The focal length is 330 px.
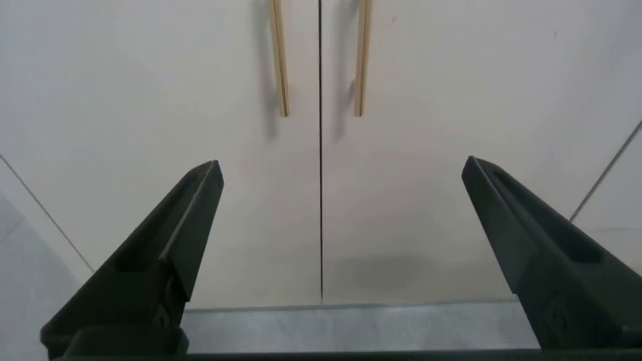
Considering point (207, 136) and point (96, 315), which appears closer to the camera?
point (96, 315)

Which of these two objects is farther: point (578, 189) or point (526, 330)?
point (526, 330)

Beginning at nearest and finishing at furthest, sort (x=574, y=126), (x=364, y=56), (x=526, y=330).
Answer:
1. (x=364, y=56)
2. (x=574, y=126)
3. (x=526, y=330)

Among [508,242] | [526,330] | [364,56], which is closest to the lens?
[508,242]

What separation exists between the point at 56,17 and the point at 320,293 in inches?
20.89

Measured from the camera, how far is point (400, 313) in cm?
75.3

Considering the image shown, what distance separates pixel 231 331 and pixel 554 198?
67.3 centimetres

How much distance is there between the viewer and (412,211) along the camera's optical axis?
45.5 centimetres

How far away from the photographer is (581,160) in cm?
40.8

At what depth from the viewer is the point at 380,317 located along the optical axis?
0.746 metres

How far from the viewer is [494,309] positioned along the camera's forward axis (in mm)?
760

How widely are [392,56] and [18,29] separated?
1.049ft

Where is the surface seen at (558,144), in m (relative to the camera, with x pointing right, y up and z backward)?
(0.286, 0.046, -0.387)

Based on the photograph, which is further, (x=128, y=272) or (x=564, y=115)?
(x=564, y=115)

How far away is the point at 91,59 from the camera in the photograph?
0.288m

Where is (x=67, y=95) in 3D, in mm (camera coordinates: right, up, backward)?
(-242, 84, -310)

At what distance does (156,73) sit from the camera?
30.1 centimetres

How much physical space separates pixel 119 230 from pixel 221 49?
1.010 feet

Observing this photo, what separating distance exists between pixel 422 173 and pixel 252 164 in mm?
209

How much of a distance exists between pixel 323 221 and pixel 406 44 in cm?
25.4

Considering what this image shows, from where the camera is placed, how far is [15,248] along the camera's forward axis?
42.7cm

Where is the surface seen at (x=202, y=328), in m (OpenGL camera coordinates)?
(-0.266, -0.328, -0.734)

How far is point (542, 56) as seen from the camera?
0.310 m
